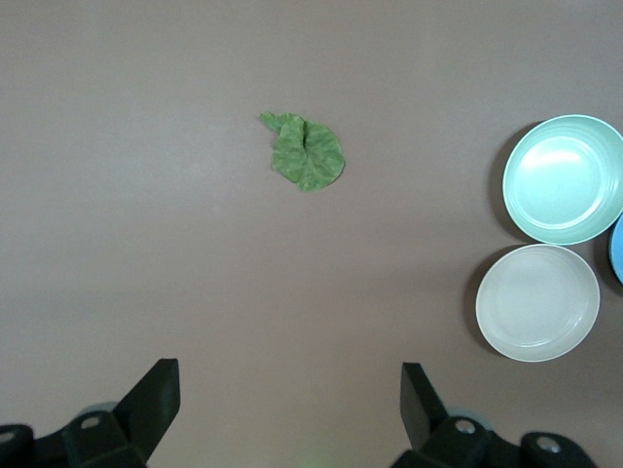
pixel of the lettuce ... column 310, row 158
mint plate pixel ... column 565, row 177
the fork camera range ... not in this picture
